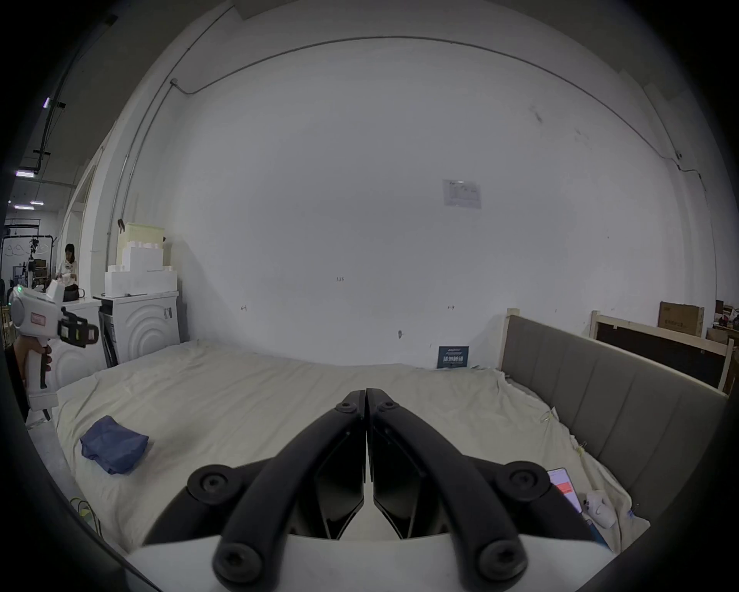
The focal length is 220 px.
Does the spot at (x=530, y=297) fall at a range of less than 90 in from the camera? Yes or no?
Yes.

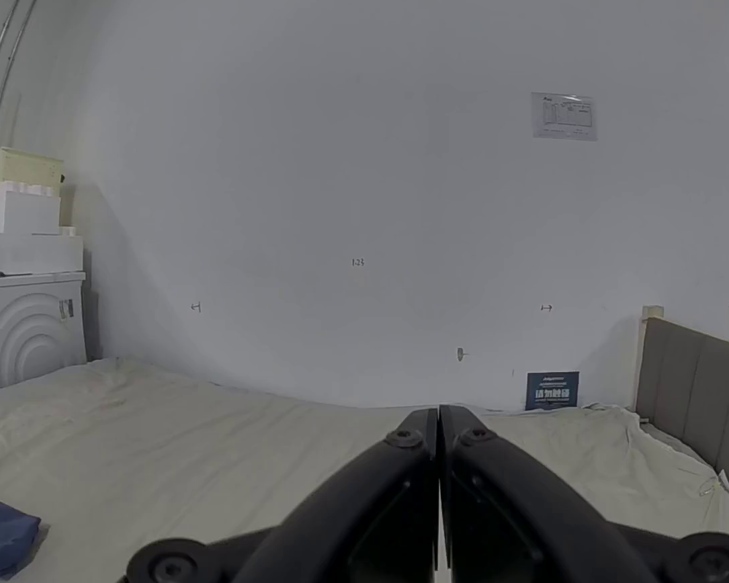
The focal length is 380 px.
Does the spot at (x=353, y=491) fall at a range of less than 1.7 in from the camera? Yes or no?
No.

